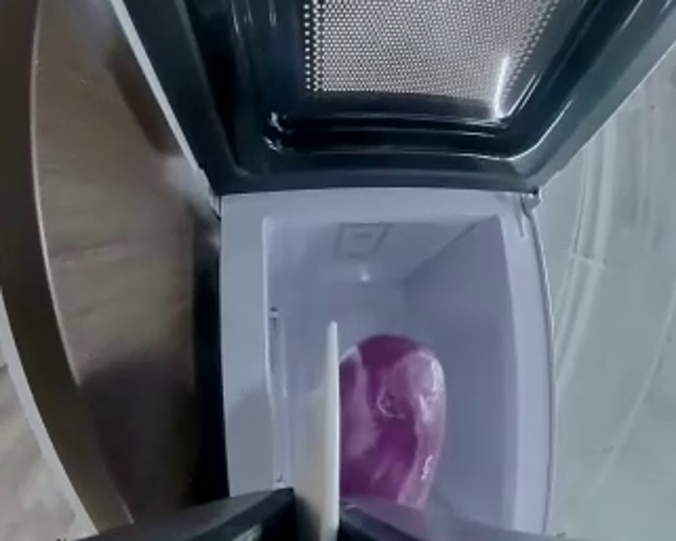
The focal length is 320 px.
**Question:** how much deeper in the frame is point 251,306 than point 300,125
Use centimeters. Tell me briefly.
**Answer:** My estimate is 2.7 centimetres.

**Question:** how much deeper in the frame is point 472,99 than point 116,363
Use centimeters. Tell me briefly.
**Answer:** My estimate is 6.3 centimetres.

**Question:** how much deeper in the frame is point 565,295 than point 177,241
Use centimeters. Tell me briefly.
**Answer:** My estimate is 206.0 centimetres.

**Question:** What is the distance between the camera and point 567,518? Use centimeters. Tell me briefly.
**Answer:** Point 567,518 sits about 213.4 centimetres away.

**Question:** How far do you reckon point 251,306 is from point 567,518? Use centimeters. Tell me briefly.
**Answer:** Roughly 377.3 centimetres.

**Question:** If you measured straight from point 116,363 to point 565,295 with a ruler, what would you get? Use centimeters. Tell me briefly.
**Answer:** Estimated: 284.5 centimetres.

